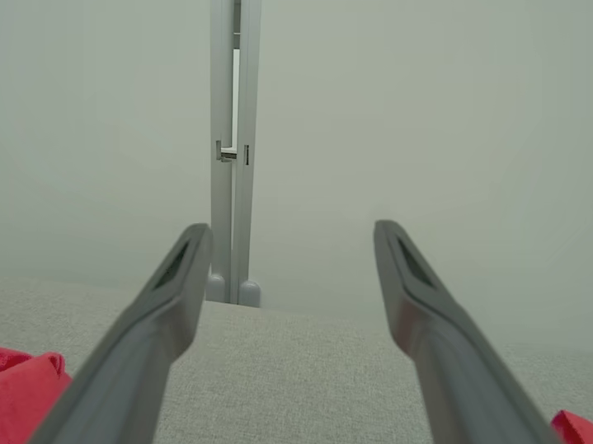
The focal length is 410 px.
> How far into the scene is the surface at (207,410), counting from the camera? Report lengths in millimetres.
313
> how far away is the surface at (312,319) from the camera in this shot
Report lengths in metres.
0.471
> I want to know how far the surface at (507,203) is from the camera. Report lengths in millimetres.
694
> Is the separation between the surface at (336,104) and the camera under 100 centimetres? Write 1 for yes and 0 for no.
1
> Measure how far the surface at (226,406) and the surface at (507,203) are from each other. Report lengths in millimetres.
582
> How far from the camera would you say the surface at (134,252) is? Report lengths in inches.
31.7
